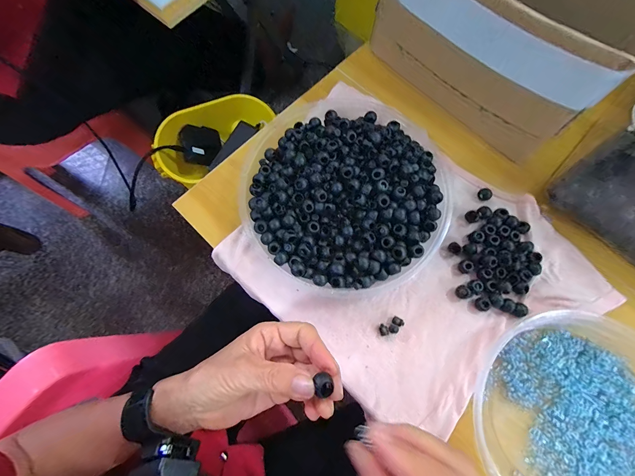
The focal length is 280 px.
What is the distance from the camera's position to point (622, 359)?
286 millimetres

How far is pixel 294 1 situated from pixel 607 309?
1.229m

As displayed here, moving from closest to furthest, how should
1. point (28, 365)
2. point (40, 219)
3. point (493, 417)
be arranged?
point (493, 417) → point (28, 365) → point (40, 219)

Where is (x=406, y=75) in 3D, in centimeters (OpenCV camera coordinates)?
(12.1, -22.2, 38.7)

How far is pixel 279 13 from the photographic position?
3.159 feet

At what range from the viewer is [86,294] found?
0.824m

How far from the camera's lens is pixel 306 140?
1.104 feet

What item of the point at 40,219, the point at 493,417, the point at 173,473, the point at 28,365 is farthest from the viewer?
the point at 40,219

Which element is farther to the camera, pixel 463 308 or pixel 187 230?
pixel 187 230

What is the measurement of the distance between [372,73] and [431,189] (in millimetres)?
232

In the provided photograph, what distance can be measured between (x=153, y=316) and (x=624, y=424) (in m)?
0.945

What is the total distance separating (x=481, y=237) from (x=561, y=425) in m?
0.199

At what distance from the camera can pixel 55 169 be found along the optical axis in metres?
0.907

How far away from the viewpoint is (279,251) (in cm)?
30.3

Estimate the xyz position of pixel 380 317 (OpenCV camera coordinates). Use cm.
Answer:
(7.0, 8.7, 31.2)

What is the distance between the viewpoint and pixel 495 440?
28.1 cm

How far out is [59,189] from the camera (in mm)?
880

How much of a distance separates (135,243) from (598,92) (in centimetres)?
104.7

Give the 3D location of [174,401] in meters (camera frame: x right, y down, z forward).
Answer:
(-0.115, 0.132, 0.229)

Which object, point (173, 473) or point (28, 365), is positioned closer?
point (173, 473)

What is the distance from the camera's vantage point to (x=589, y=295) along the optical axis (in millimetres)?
315

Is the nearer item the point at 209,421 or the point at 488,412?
the point at 209,421
